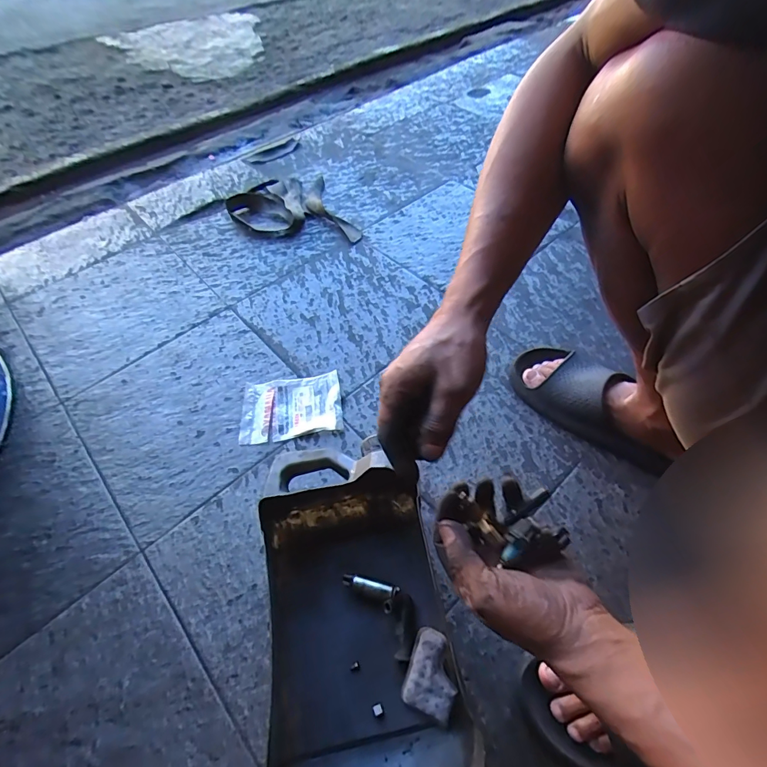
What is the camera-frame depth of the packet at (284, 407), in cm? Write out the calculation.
Edge pixels: (241, 416), (341, 400)
True size across the line of sight: about 15.1 cm
Size in pixels = sqrt((341 - 241)^2 + (416 - 400)^2) = 101 px
Focal length: about 410 px
Depth = focal length * true size / size in pixels = 410 * 15.1 / 101 = 61.3 cm
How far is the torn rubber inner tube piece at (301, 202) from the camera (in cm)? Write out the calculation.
Edge pixels: (230, 216), (358, 228)
True size across the line of sight: about 27.7 cm
Size in pixels = sqrt((358 - 230)^2 + (228 - 216)^2) = 129 px
Depth = focal length * true size / size in pixels = 410 * 27.7 / 129 = 88.0 cm
